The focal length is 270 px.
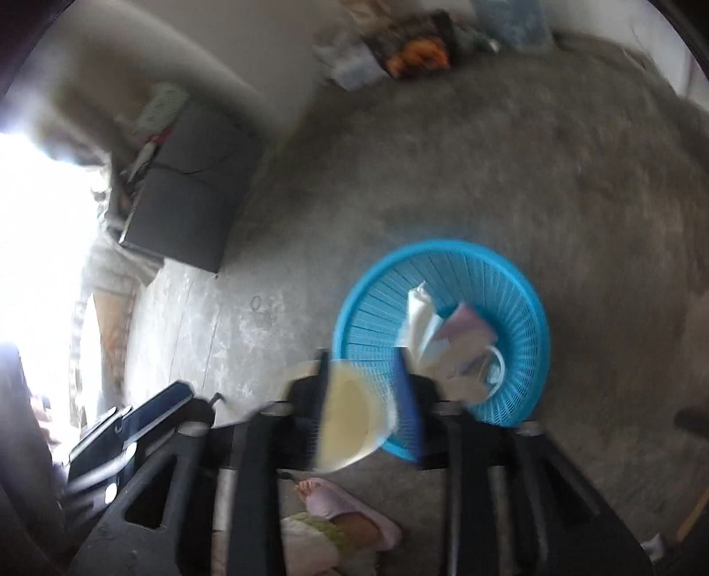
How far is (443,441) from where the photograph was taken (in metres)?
0.071

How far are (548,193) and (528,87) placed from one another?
0.367 metres

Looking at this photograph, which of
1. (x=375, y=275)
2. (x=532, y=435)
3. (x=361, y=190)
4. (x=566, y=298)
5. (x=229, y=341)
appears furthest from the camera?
(x=229, y=341)

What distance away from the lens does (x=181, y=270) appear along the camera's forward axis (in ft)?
3.659

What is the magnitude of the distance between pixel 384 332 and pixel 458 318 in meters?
0.129

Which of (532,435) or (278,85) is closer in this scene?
(532,435)

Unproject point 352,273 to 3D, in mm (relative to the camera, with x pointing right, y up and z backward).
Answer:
(-22, 41, -609)

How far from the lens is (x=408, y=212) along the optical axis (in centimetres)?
57.4

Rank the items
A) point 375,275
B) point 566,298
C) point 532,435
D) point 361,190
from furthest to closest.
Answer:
1. point 361,190
2. point 566,298
3. point 375,275
4. point 532,435

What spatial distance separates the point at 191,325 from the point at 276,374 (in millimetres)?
556

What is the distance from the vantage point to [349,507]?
18.08 inches

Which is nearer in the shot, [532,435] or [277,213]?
[532,435]

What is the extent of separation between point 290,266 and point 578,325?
68.1 cm

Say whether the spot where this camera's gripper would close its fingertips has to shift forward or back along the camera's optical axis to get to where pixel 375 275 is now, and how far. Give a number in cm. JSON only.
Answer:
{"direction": "forward", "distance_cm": 20.3}

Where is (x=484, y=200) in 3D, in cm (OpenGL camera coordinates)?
(24.8, 18.6, -49.4)

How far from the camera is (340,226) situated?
0.658 meters

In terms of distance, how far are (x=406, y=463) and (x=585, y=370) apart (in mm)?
379

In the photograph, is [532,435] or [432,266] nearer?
[532,435]

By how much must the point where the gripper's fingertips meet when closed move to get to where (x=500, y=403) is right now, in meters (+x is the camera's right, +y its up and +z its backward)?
(0.180, -0.111, -0.176)

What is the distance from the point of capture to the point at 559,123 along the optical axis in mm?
425

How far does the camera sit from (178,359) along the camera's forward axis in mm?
959

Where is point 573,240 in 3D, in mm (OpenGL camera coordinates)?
(392, 95, -389)

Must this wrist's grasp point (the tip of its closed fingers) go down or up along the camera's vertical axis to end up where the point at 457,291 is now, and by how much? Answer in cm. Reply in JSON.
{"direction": "up", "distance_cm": 3.7}

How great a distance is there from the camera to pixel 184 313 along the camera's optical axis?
0.997m

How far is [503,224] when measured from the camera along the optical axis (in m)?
0.465

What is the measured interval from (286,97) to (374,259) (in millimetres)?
796

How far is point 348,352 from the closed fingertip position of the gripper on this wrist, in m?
0.214
